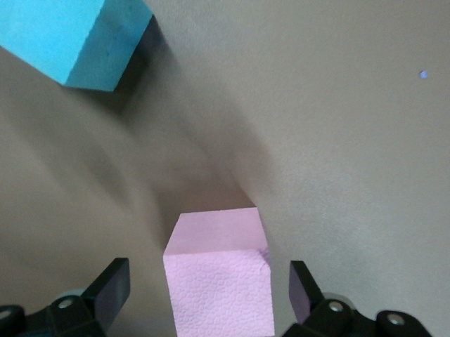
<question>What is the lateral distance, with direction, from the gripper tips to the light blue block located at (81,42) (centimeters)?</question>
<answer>left 5.8</answer>
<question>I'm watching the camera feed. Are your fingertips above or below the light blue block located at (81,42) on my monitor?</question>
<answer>below</answer>
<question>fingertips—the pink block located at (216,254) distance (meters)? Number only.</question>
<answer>0.023</answer>
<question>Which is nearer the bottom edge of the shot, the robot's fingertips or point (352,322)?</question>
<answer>point (352,322)</answer>
